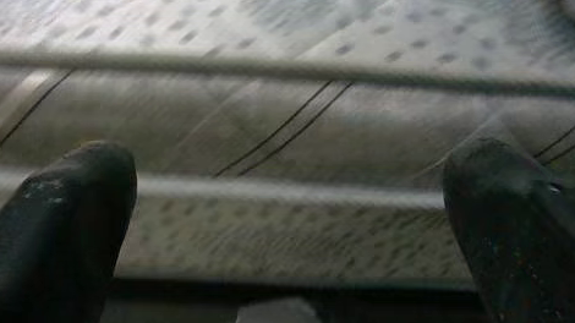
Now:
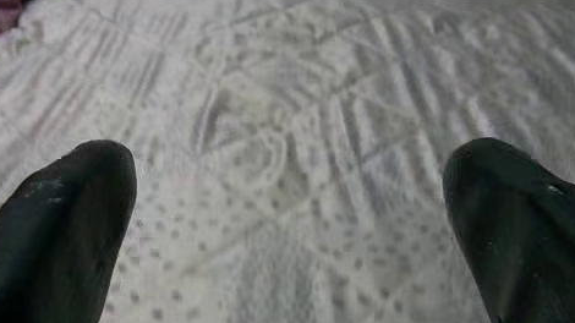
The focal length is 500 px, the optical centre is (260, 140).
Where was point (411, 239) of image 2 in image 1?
out of view
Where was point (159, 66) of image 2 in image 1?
out of view
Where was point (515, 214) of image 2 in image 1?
on the gripper
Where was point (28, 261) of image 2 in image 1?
on the gripper
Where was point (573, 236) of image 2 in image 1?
on the gripper
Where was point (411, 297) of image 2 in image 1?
out of view
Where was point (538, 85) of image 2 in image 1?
out of view
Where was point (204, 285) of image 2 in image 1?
out of view
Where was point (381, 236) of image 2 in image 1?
out of view
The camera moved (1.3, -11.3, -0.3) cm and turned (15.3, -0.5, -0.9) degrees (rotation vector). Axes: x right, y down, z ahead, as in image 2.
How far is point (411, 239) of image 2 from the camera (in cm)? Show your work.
Same point in image 1: out of view, so can't triangulate
Estimated depth ≈ 36.3 cm
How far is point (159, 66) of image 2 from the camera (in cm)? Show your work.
Same point in image 1: out of view, so can't triangulate
Estimated depth ≈ 55.9 cm
